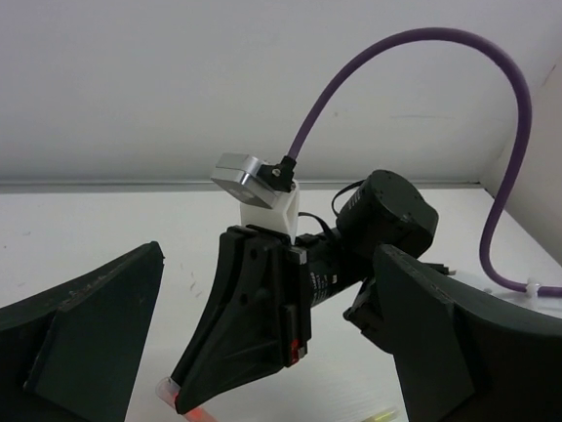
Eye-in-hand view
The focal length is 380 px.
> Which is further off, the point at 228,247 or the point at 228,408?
The point at 228,408.
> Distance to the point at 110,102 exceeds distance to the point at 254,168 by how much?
39.3 cm.
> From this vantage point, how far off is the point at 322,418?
45.1 cm.
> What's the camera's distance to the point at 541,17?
76.8 cm.
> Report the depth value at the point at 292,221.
27.6 cm.
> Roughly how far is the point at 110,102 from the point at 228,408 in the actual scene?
51.8 cm.
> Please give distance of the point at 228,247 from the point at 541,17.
86.2 cm.
